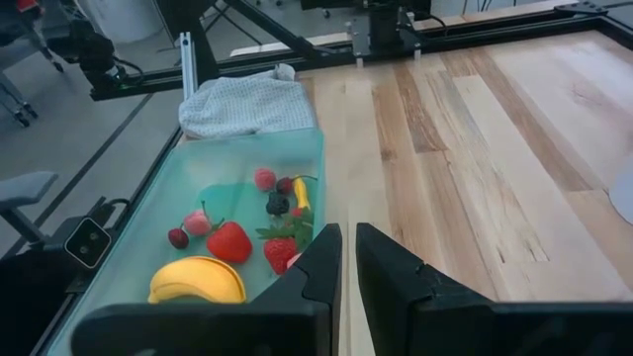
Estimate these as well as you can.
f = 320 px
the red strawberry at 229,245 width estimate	4.2 cm.
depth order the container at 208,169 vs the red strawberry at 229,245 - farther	The container.
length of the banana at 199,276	8.2 cm.
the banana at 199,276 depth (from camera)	29.2 cm.
